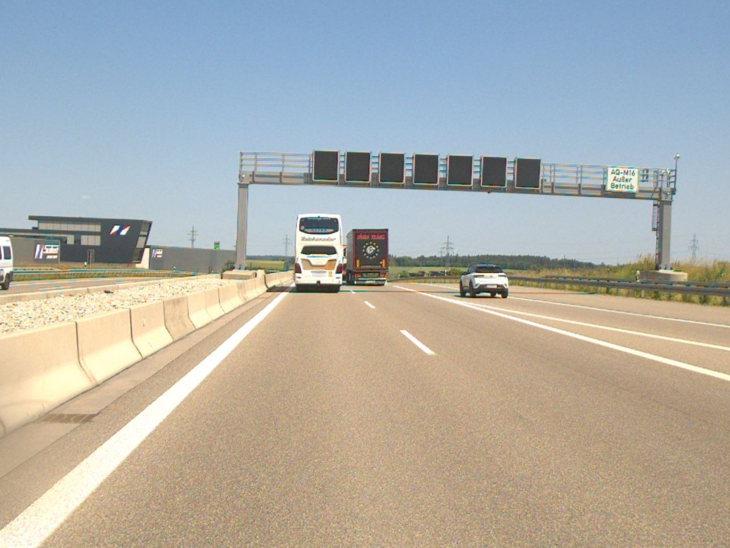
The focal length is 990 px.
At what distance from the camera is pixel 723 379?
13291mm

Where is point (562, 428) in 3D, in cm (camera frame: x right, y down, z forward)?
(181, 136, 918)

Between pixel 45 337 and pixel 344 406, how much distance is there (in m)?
3.30

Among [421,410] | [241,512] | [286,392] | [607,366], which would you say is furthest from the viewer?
[607,366]

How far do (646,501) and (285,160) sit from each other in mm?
49428

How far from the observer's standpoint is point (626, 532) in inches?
226

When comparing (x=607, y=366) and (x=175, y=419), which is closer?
(x=175, y=419)

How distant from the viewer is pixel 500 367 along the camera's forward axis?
14.7 m

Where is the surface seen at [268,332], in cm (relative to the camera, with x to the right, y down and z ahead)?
(-210, 122, 2156)

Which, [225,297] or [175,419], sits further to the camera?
[225,297]

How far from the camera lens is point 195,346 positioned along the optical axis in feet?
58.5

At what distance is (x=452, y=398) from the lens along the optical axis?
11243 mm

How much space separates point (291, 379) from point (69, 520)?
23.5 feet

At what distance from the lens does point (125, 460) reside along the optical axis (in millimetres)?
7563

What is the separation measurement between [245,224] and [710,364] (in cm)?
4077

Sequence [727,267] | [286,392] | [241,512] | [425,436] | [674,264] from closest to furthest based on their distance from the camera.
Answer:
[241,512] < [425,436] < [286,392] < [727,267] < [674,264]

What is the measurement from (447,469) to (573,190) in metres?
49.2

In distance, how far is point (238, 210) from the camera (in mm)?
54132

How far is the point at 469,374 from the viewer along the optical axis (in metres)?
13.8

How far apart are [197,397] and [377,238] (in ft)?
196

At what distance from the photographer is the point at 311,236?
50938mm

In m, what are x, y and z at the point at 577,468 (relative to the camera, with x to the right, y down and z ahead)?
(1.60, 1.39, 7.50)
